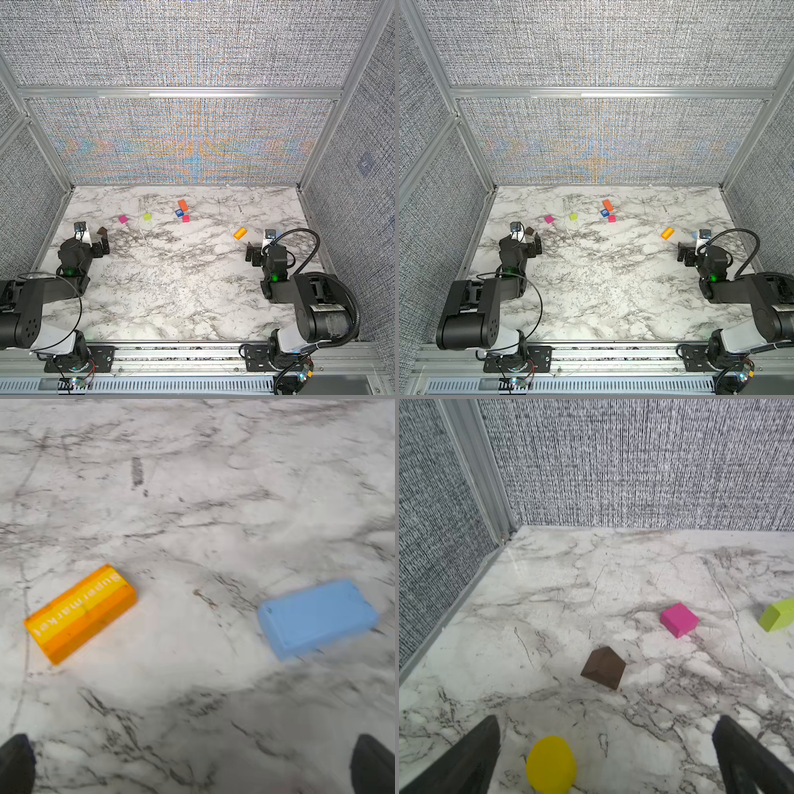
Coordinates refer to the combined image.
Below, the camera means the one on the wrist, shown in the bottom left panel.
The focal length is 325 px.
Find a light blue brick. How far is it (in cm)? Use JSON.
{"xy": [315, 617], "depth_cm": 18.2}
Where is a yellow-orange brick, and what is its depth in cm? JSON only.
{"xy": [79, 612], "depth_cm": 18.2}
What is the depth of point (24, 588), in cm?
21.1
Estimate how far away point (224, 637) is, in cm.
19.0
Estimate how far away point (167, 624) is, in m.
0.195
